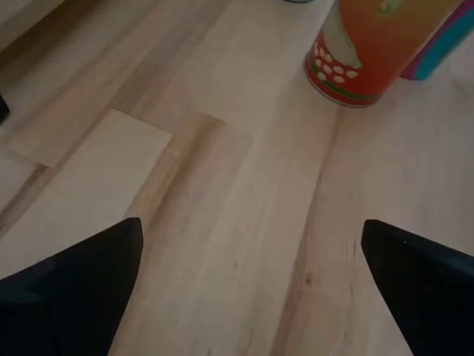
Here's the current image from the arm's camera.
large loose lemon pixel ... not found
